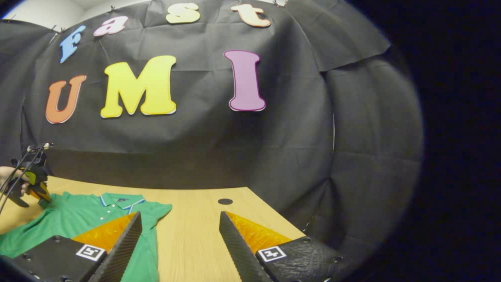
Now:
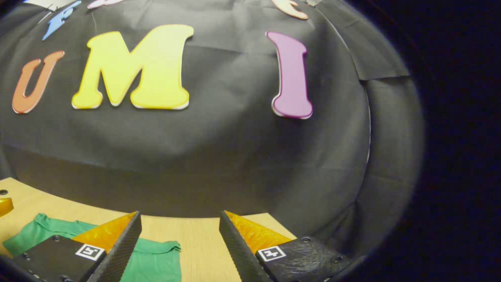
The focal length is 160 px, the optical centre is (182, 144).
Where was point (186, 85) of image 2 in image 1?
[173, 98]
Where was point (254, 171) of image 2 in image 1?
[224, 150]
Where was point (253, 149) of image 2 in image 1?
[220, 135]
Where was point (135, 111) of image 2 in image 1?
[144, 117]
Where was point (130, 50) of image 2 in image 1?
[136, 77]
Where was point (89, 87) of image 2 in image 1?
[112, 103]
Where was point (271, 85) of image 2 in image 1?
[229, 91]
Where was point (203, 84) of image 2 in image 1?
[184, 97]
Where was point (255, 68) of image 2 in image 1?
[217, 81]
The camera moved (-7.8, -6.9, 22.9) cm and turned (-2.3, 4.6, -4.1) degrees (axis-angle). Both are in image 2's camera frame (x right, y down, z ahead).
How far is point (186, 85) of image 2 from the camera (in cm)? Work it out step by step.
In image 1: (173, 98)
Lens distortion: too large to triangulate
Depth by eye ≈ 36.9 cm
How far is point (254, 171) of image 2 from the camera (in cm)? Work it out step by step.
In image 1: (224, 150)
Lens distortion: too large to triangulate
Depth by eye ≈ 38.9 cm
